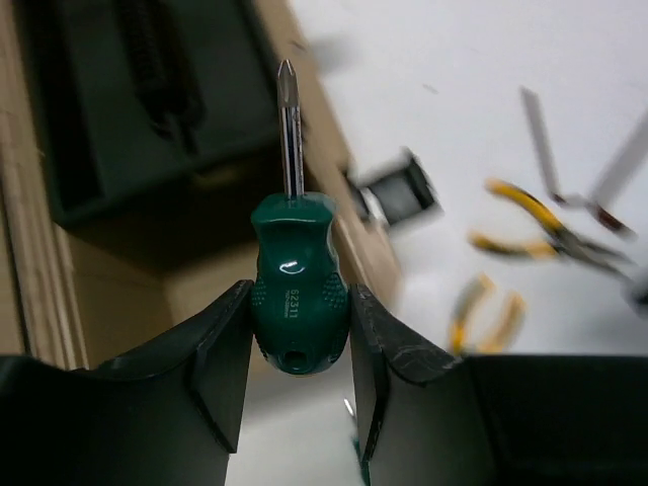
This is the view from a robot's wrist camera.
Input: distance camera the spot at pixel <287, 16>
Output: Around 32.2 centimetres.
Input: How distant is the spot at pixel <287, 16> from the spot at pixel <594, 124>?
Output: They're about 37.6 centimetres apart.
Input: So how far away from us is the spot at pixel <225, 187> in this picture?
Output: Maybe 47.4 centimetres.
Input: Tell me if the spot at pixel <600, 158> is nearer to the camera than 110 centimetres. Yes or no?
Output: yes
Input: How far is the spot at pixel <324, 401> from where the picture was taken?
Output: Close to 41.6 centimetres.
Input: Distance of the spot at pixel <509, 237> from the lens?
Output: 43.7 centimetres.
Input: How far away from the viewer does the spot at pixel <594, 124> sit?
Output: That's 45.7 centimetres.
